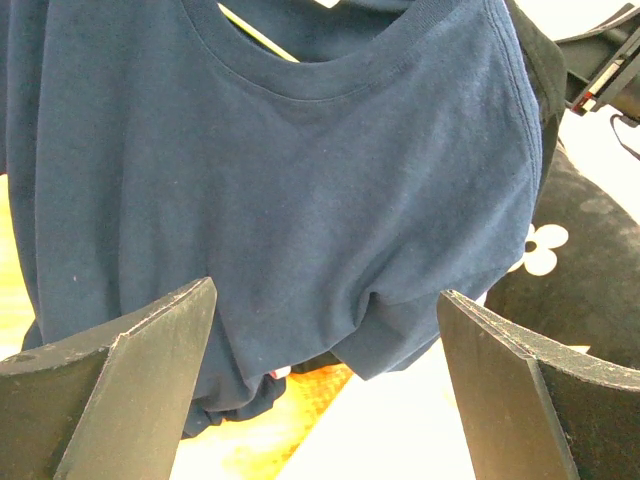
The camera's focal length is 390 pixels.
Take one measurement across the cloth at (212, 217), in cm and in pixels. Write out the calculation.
Physical span ≈ 38.3 cm
Endpoints: (13, 217), (530, 217)
Span in the image = 530 − 13 = 517 px
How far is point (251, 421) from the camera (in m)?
0.447
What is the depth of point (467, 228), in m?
0.238
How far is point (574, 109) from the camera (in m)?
0.359
